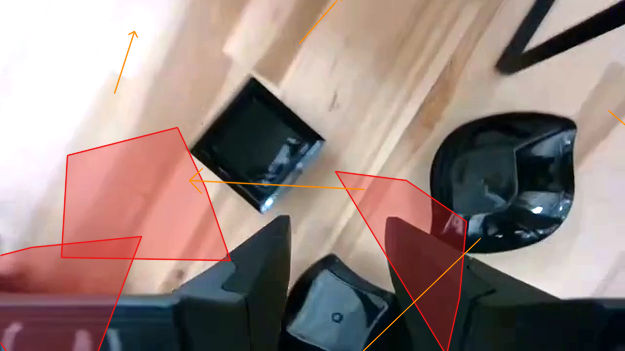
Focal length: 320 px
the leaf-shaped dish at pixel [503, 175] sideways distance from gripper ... right by 11.2 centimeters
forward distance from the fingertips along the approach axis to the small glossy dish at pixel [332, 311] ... 5.9 centimeters
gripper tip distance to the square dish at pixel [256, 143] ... 11.6 centimeters
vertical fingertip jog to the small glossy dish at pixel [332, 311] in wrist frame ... down by 8.9 centimeters
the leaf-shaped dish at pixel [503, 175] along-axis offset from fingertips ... 9.6 centimeters
